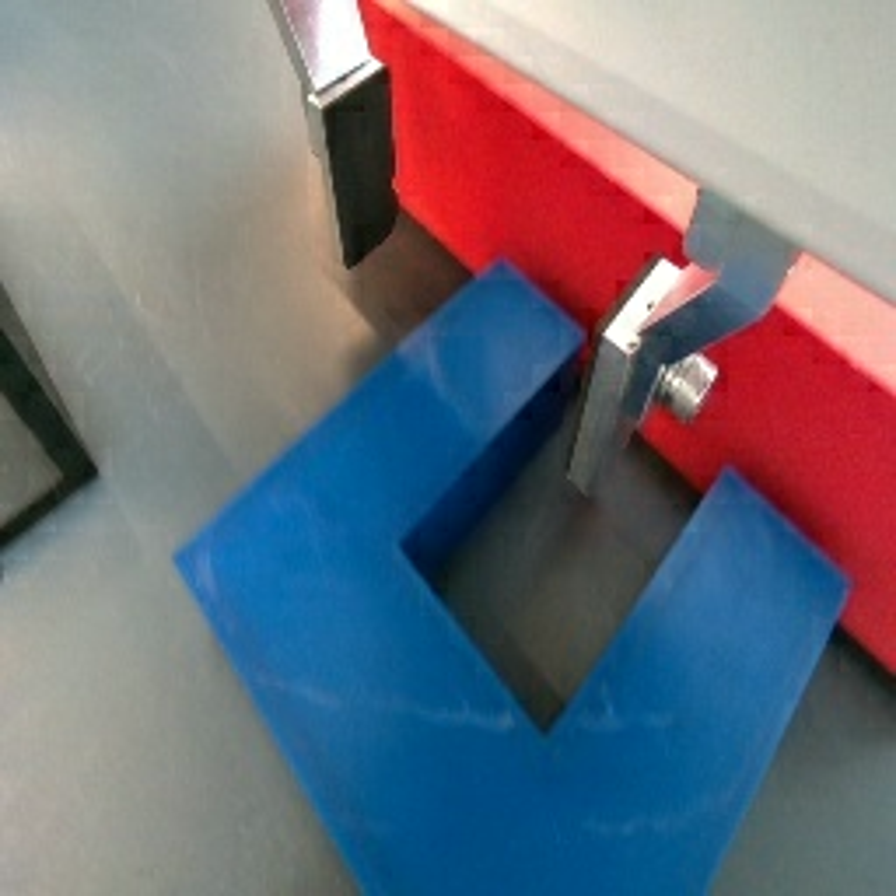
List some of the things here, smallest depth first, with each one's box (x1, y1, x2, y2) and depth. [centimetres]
blue U-shaped block: [178, 266, 847, 896]; 9.4 cm
black frame: [0, 329, 98, 546]; 12.4 cm
red block: [360, 0, 896, 672]; 15.6 cm

